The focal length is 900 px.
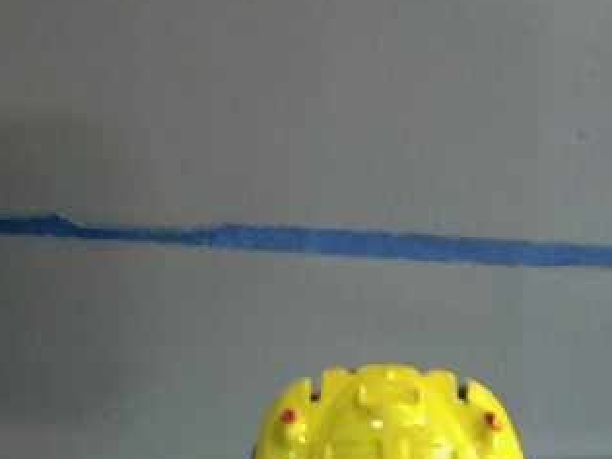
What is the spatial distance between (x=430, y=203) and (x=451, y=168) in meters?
0.015

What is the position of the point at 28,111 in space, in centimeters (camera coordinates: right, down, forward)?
(-10.1, -4.3, 32.3)

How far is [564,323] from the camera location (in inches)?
13.25

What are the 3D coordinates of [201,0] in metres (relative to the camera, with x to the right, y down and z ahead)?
(-0.038, -0.082, 0.318)

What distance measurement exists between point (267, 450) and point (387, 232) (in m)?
0.184

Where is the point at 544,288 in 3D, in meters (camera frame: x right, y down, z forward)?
(0.089, 0.022, 0.335)

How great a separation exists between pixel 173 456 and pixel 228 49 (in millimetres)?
152

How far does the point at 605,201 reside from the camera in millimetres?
330

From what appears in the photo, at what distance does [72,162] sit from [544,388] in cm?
19.4

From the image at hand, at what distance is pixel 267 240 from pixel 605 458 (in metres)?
0.152

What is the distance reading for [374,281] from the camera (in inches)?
13.14

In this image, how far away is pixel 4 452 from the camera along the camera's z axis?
342 mm

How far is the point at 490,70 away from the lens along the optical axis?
32.3 cm

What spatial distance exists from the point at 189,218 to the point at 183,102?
0.043 m

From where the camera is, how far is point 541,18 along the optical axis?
320 millimetres

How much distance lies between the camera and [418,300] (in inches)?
13.19

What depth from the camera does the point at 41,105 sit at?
32.3 cm

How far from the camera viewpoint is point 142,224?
330 millimetres
